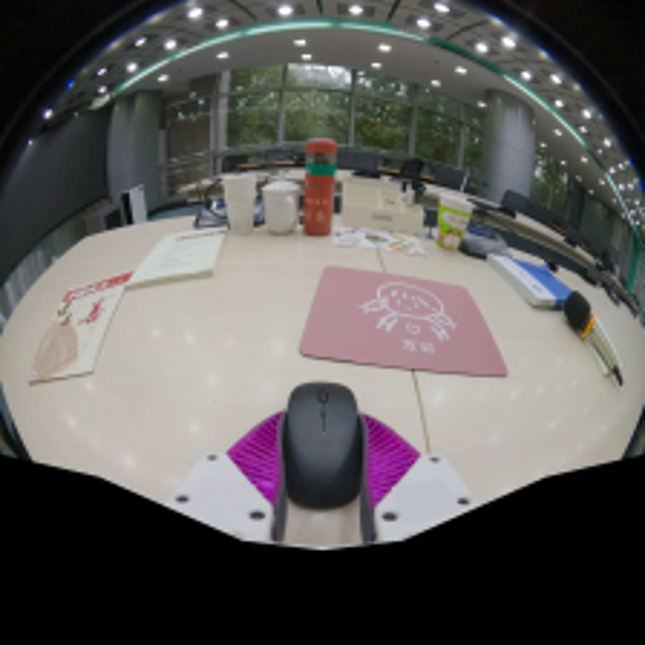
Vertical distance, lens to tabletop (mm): 194
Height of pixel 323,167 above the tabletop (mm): 156
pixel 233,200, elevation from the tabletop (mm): 86
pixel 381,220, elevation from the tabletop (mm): 24
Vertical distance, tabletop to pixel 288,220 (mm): 36
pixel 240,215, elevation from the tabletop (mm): 47
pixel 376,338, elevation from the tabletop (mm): 0
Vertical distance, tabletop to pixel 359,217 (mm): 24
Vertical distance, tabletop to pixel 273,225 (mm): 22
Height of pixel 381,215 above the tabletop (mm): 37
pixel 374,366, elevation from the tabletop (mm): 0
